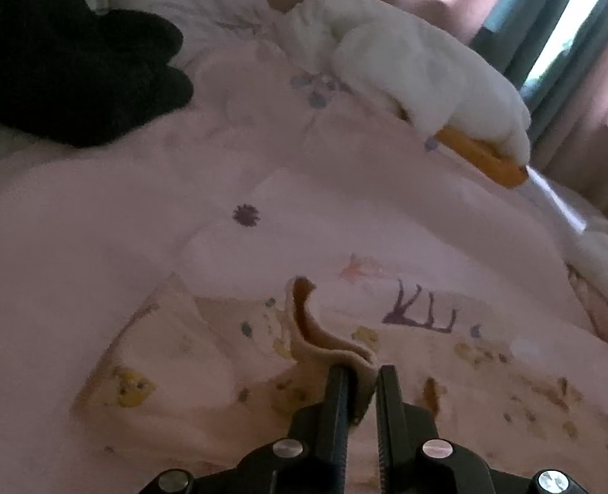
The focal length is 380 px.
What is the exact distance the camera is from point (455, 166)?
1.829 ft

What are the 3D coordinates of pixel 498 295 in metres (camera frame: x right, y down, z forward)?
(0.236, 0.057, 0.416)

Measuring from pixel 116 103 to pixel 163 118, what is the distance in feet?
0.360

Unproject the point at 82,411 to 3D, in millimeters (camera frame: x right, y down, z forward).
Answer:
(-114, 76, 151)

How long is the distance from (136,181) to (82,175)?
52mm

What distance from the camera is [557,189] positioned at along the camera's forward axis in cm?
101.6

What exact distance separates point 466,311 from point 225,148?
325 mm

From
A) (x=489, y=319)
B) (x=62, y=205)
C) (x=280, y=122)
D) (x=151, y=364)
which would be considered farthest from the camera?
(x=280, y=122)

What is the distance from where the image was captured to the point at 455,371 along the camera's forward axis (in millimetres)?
285

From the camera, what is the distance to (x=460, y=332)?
0.335m

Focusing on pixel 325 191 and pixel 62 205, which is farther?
pixel 325 191

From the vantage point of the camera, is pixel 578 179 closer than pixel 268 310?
No

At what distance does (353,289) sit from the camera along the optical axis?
319 mm

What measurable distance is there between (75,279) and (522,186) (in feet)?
2.447

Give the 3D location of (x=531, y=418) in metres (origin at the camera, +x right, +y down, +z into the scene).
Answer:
(0.200, 0.153, 0.269)

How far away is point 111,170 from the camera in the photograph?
30.5 cm

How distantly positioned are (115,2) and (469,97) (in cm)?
62.4

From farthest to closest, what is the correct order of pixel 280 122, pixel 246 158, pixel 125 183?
pixel 280 122 > pixel 246 158 > pixel 125 183

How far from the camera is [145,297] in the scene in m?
0.224

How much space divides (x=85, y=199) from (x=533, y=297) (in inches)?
21.49

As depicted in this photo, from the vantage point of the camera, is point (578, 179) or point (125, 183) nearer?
point (125, 183)

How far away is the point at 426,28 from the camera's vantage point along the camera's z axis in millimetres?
539

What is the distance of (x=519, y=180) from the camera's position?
2.085ft
